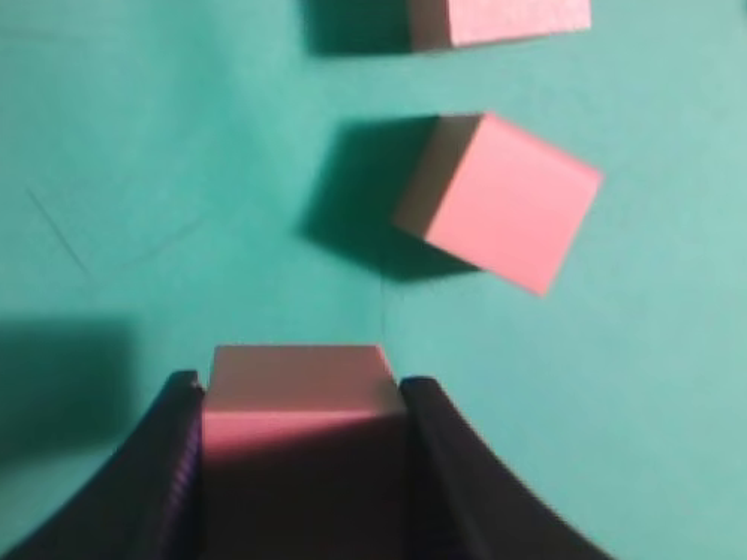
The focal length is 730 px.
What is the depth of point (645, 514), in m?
0.08
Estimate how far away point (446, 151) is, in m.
0.17
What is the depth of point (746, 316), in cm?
20.0
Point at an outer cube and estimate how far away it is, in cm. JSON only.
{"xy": [301, 420], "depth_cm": 10.3}
